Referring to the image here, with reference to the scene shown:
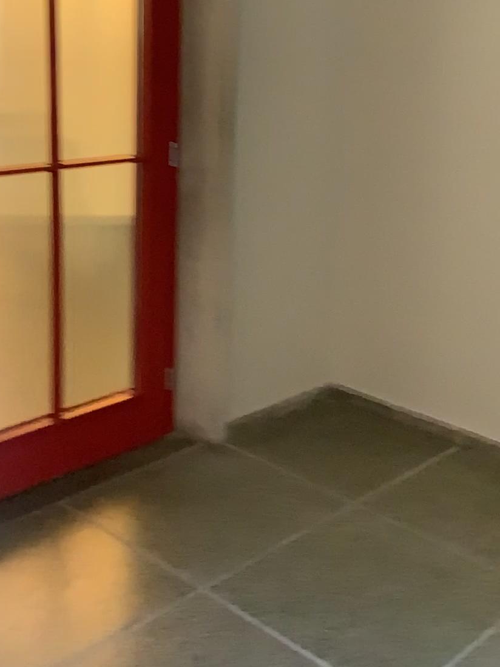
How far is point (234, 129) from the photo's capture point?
345 cm

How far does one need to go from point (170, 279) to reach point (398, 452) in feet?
3.56

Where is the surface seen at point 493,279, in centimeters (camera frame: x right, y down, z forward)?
(90, -20, 358)

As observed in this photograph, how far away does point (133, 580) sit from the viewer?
285 centimetres

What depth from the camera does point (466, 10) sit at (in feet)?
11.2

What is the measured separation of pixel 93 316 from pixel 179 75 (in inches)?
35.5

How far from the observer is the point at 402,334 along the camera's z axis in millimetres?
3913

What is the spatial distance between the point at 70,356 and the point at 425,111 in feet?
5.28

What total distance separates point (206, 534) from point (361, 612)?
0.58 metres

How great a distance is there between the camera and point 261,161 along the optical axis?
11.8 feet

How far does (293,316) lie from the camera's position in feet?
13.1

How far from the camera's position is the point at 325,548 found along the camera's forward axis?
10.0ft

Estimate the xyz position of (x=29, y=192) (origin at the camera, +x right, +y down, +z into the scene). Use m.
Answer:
(-0.70, -0.45, 3.06)

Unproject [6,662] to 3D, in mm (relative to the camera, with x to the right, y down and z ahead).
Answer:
(-607, 817, 2481)

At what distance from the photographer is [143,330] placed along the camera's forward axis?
357cm

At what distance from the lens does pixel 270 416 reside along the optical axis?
3.97 metres
